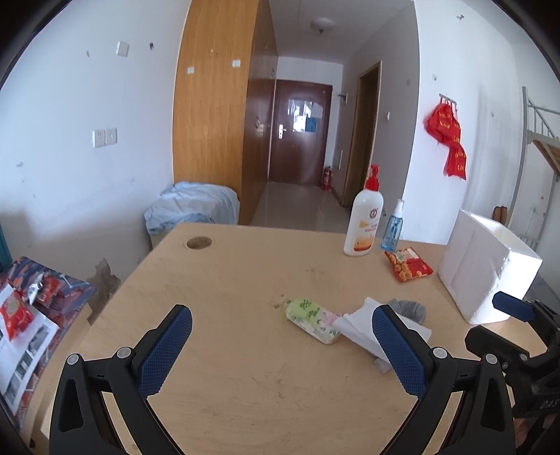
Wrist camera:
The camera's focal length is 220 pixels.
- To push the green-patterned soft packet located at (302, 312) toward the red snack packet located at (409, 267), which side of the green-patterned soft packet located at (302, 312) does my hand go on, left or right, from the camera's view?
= left
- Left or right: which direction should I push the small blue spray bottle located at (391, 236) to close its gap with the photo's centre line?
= left
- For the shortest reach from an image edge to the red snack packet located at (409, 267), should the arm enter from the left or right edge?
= right
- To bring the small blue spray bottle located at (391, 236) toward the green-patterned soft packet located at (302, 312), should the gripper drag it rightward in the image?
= no
